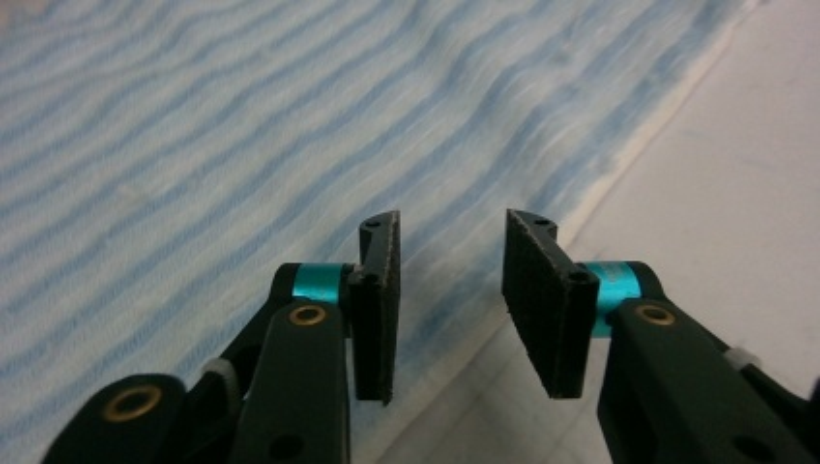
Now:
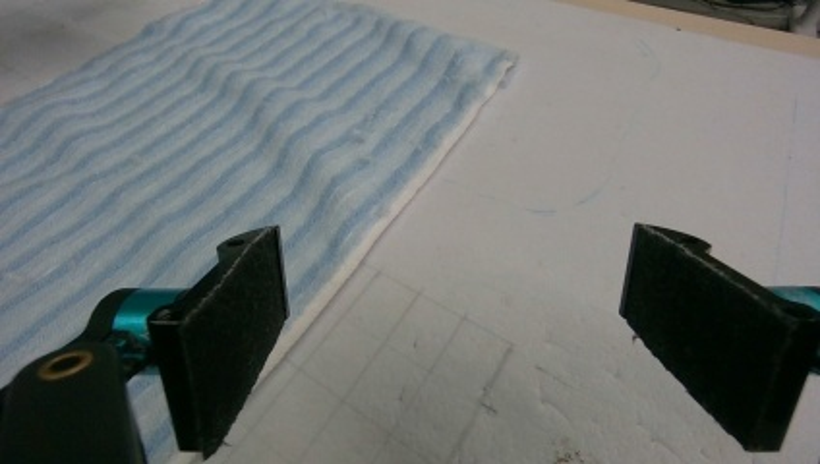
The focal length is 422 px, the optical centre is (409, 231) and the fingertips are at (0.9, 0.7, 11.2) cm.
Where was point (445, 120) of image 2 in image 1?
[685, 42]
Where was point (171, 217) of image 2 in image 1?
[310, 136]
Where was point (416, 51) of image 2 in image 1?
out of view
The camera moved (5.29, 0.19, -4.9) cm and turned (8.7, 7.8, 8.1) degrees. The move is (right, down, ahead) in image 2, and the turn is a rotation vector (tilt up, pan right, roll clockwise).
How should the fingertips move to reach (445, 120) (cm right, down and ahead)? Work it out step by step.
Match in image 1: (685, 42)
Lens distortion: small
Without the rotation = (685, 42) rotated by (-8.7, -7.8, -8.1) degrees = (576, 96)
Disparity in x = 576 - 445 = 131 px
Pixels from centre = 576 - 409 = 167 px
Depth = (focal length * move right - pixels from centre * move ahead) / disparity = (422 * 5.29 - 167 * (-4.9)) / 131 = (2232.38 - (-818.3)) / 131 = 3050.68 / 131 = 23.3 cm
Right of the camera = (x - centre x) * depth / focal length = (445 - 409) * 23.3 / 422 = 2.0 cm
Down from the camera = (y - centre y) * depth / focal length = (120 - 231) * 23.3 / 422 = -6.1 cm
From the fingertips = (right, down, depth) - fingertips = (2.0, -6.1, 23.3) - (0.9, 0.7, 11.2) = (1.1, -6.8, 12.1) cm
Would closing now pinch that exact spot? no
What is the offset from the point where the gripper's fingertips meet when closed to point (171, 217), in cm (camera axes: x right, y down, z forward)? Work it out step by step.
Match in image 1: (310, 136)
Lens distortion: small
Without the rotation = (310, 136) rotated by (-8.7, -7.8, -8.1) degrees = (241, 218)
Disparity in x = 241 - 171 = 70 px
Pixels from centre = 241 - 409 = -168 px
Depth = (focal length * move right - pixels from centre * move ahead) / disparity = (422 * 5.29 - (-168) * (-4.9)) / 70 = (2232.38 - 823.2) / 70 = 1409.18 / 70 = 20.1 cm
Right of the camera = (x - centre x) * depth / focal length = (171 - 409) * 20.1 / 422 = -11.3 cm
Down from the camera = (y - centre y) * depth / focal length = (217 - 231) * 20.1 / 422 = -0.7 cm
From the fingertips = (right, down, depth) - fingertips = (-11.3, -0.7, 20.1) - (0.9, 0.7, 11.2) = (-12.2, -1.4, 8.9) cm
Would closing now pinch that exact spot? no
